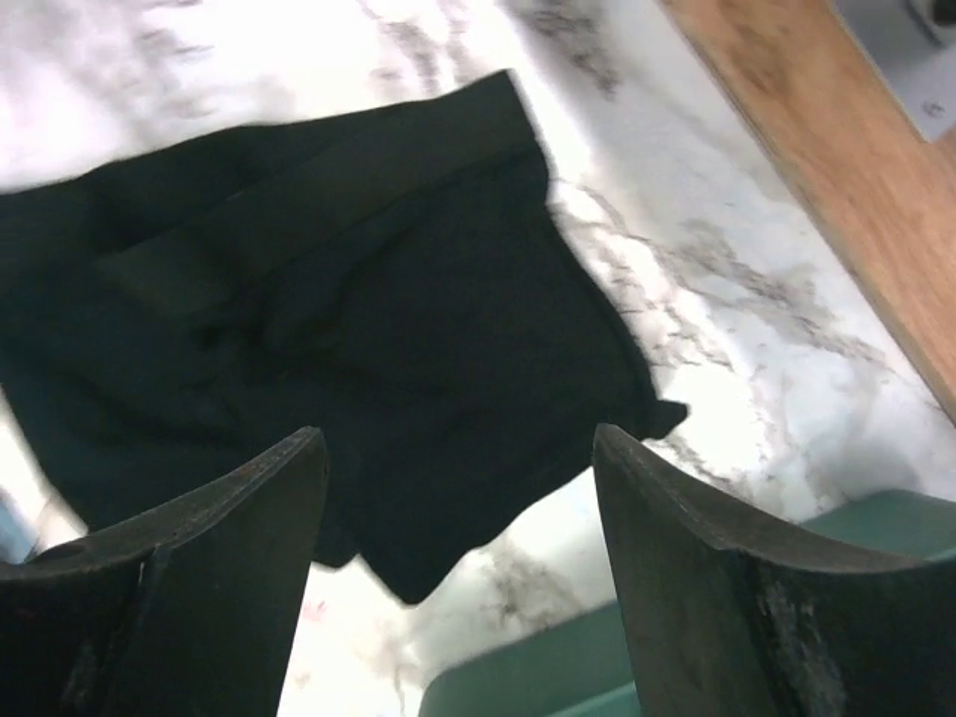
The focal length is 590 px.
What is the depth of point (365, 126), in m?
0.29
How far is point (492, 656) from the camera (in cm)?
30.2
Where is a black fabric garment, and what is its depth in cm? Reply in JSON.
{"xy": [363, 277], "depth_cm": 29.3}
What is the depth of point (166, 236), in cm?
28.0
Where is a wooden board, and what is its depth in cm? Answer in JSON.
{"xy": [877, 187], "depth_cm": 29.1}
